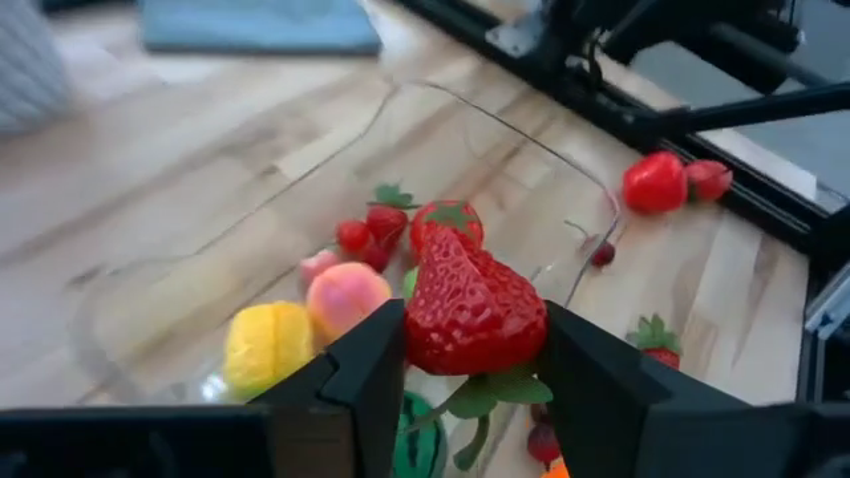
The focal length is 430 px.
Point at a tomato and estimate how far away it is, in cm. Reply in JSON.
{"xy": [654, 178], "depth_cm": 41.5}
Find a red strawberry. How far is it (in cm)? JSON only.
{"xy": [476, 311], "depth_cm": 9.4}
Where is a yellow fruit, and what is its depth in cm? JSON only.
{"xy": [270, 337], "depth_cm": 22.9}
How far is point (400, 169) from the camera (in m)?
0.396
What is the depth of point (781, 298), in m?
0.412
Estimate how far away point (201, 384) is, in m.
0.251
